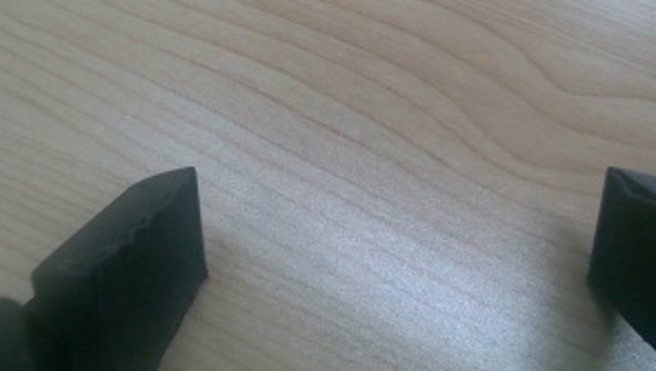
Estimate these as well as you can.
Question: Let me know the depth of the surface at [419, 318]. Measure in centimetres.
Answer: 9.8

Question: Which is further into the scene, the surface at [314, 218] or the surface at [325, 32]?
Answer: surface at [325, 32]

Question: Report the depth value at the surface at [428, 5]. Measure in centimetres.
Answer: 13.5

